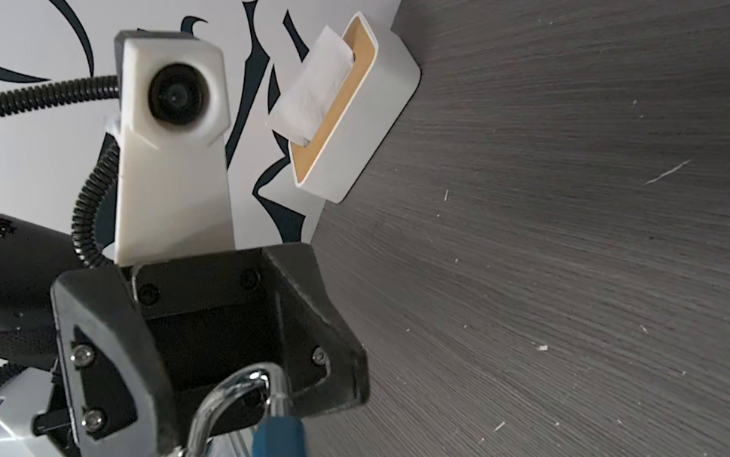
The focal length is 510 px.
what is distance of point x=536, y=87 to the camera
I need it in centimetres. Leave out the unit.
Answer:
44.3
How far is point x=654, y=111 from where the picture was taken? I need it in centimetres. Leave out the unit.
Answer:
35.1
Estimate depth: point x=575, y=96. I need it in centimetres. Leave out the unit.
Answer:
40.5
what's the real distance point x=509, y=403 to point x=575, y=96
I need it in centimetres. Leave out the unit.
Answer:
21.0
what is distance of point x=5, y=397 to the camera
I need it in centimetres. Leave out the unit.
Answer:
27.0
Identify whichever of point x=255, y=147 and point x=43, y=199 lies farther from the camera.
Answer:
point x=255, y=147
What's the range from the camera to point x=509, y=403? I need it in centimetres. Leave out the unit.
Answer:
35.0
